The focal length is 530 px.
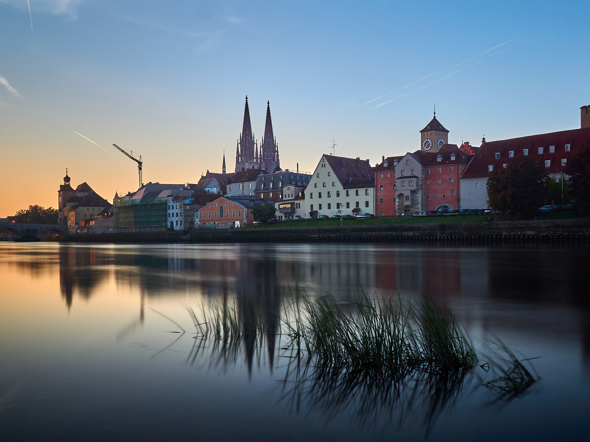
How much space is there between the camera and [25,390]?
6.94 meters

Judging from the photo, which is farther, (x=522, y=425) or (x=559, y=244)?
(x=559, y=244)

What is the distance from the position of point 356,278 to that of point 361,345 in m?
13.2

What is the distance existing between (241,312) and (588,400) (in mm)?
7561

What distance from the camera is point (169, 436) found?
527 cm

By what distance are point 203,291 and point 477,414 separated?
12.9m

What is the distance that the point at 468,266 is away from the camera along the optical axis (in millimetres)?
25537

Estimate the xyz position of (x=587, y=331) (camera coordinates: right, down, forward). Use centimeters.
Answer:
(539, 204, 953)

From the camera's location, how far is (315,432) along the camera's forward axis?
532 cm

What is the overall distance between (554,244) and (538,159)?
26.0 m

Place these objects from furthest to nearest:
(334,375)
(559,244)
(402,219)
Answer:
(402,219) → (559,244) → (334,375)

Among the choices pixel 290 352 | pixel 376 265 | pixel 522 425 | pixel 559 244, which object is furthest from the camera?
pixel 559 244

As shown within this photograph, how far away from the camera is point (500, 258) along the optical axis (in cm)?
3100

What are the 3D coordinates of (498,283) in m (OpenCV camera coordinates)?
(7.10, 2.17, 18.21)

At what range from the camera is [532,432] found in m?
5.13

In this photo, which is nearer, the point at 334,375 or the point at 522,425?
the point at 522,425

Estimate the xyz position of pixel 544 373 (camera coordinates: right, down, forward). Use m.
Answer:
(3.31, 2.02, 6.90)

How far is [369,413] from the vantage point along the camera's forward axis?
18.6 feet

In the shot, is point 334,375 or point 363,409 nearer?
point 363,409

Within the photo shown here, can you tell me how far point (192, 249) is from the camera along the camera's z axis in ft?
184

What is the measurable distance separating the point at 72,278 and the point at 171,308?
463 inches

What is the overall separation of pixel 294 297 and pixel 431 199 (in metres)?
66.5

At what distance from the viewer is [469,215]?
62369 millimetres
